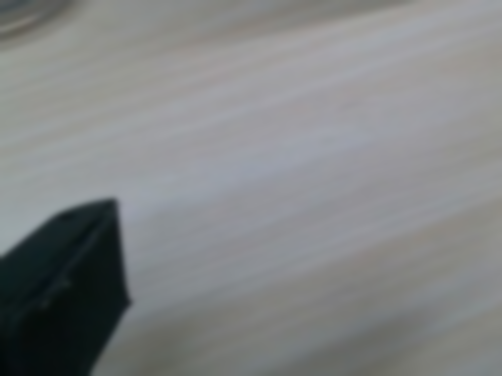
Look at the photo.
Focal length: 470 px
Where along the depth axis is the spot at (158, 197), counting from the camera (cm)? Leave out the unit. 13.2
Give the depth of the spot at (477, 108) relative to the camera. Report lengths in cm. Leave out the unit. 15.1
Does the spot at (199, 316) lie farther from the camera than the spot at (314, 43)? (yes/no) No.
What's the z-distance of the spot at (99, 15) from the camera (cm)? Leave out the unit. 16.0
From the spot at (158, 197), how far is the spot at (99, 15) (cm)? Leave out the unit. 7.1
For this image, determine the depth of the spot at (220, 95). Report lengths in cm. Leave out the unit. 14.8
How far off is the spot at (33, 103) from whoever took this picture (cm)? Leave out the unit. 14.3
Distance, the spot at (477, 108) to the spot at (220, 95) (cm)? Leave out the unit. 8.6
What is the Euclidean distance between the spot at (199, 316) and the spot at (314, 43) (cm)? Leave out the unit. 9.9
